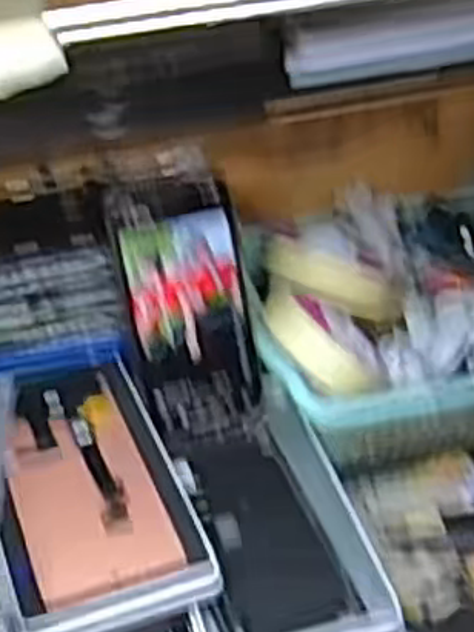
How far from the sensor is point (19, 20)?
22.2 cm

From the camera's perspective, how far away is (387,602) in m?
0.510

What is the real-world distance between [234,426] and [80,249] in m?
0.140

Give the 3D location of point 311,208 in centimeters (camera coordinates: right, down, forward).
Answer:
(5.1, -7.5, 69.8)

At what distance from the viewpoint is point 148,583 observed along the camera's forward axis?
18.87 inches

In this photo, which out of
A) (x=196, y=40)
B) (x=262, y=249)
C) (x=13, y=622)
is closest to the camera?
(x=13, y=622)

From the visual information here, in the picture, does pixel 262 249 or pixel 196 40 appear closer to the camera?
pixel 196 40

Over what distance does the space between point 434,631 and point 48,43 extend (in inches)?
16.07

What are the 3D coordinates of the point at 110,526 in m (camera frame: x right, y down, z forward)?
(-0.064, 0.106, 0.504)

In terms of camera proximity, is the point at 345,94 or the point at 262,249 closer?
the point at 345,94

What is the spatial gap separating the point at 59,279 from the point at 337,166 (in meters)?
0.222

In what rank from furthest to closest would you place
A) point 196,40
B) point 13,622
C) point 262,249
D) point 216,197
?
point 262,249, point 216,197, point 196,40, point 13,622

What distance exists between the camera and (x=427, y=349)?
627mm

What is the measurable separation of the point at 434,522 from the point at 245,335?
0.494 feet

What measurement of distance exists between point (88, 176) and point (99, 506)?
215 mm

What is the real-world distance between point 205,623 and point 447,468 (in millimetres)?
190

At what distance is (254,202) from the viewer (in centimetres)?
67.8

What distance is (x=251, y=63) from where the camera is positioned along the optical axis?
533 millimetres

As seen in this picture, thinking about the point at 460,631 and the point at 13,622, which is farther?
the point at 460,631

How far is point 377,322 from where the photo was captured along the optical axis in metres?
0.658

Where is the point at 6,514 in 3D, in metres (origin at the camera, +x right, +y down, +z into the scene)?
(-0.117, 0.101, 0.505)

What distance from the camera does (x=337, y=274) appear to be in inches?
26.09

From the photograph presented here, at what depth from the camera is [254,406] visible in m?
0.604
